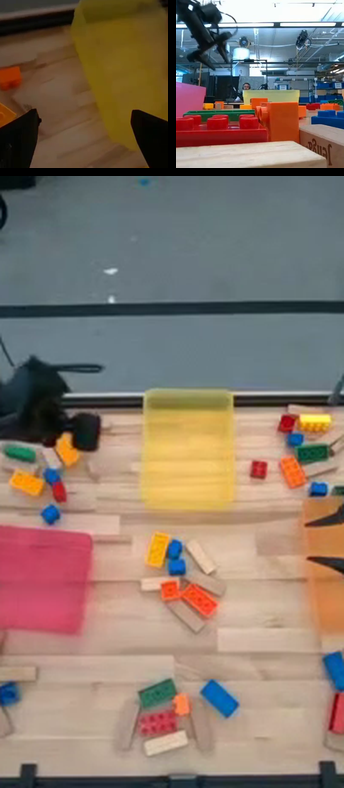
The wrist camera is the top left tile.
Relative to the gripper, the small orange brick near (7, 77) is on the left.
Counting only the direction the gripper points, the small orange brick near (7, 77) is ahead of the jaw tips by 12.5 cm.
